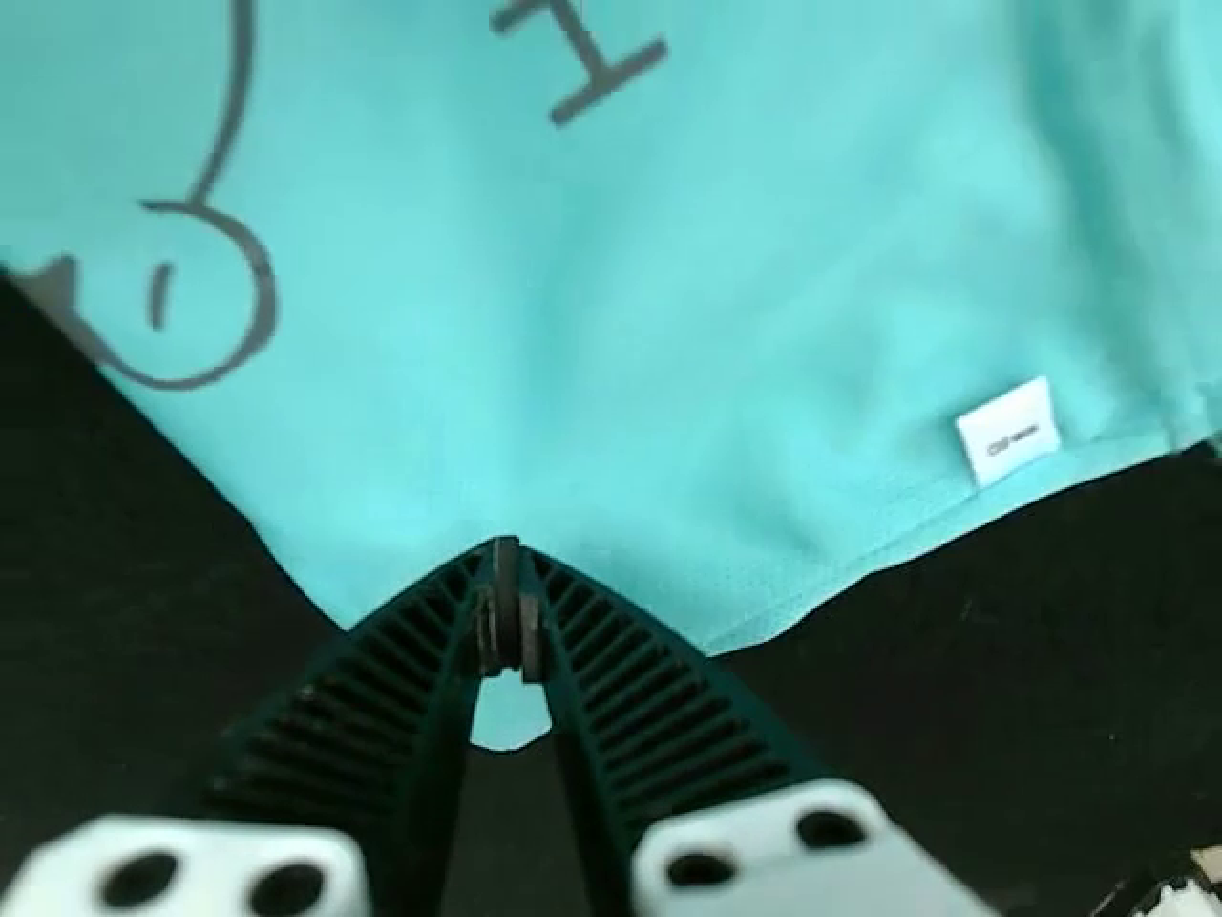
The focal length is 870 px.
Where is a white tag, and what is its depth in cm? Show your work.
Position in the image: (1007, 432)
Endpoints: (967, 454), (1052, 411)
Size in pixels = √((1052 − 967)² + (454 − 411)²) = 95 px
Actual size ≈ 1.6 cm
Depth = focal length × actual size ÷ size in pixels = 870 × 1.6 ÷ 95 = 14.7 cm
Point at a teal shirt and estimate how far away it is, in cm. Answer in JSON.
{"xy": [631, 287], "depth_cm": 14.4}
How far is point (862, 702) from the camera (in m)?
0.181
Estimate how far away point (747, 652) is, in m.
0.175
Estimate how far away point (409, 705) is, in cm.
9.7
